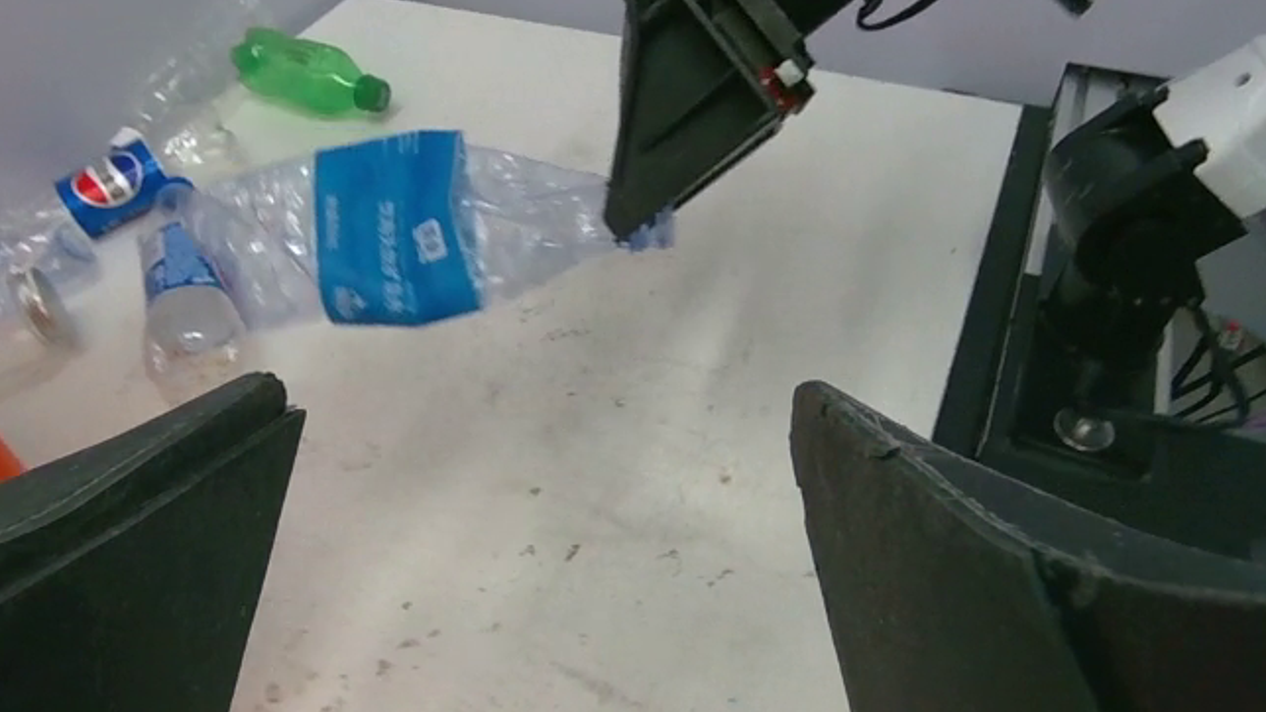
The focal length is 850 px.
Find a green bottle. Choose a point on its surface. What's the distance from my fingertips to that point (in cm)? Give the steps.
Where the fingertips would meet: at (536, 394), depth ≈ 14.9 cm
Green bottle: at (301, 71), depth ≈ 76.1 cm
Forward = object depth - fingertip depth = 76.1 - 14.9 = 61.2 cm
Right of the fingertips ≈ -23.2 cm
Down from the fingertips ≈ -22.0 cm
Straight-line distance = √(forward² + right² + down²) = √(61.2² + (-23.2)² + (-22.0)²) = 69.0 cm
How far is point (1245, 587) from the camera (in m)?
0.060
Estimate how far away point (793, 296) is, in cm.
57.6
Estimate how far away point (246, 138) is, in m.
0.775
